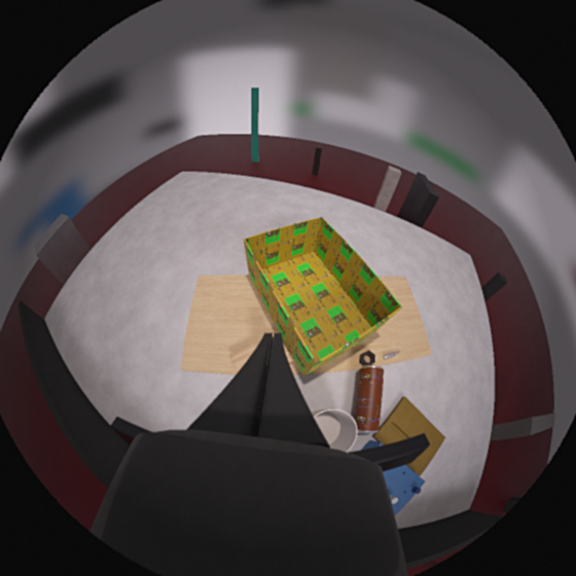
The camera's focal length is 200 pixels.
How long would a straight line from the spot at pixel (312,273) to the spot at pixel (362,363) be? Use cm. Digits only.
25.8

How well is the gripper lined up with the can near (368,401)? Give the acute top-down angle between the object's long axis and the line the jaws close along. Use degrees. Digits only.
79

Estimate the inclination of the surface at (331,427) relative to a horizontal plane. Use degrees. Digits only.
0

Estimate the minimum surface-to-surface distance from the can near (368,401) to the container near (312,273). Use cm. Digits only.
4.7

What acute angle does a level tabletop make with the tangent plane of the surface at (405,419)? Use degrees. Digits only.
0

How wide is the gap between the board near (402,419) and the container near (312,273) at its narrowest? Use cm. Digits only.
16.8

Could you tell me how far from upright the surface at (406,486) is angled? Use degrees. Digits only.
89

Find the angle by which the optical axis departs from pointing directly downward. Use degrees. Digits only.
34

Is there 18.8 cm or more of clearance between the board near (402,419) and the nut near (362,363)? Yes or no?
No

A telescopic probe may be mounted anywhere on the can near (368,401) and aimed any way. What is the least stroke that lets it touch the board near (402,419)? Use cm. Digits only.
1.6

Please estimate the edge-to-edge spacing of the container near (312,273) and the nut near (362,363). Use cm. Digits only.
2.3

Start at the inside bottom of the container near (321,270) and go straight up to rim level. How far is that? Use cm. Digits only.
12.2

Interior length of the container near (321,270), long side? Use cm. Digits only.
27.5

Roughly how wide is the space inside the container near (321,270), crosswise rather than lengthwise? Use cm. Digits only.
19.4

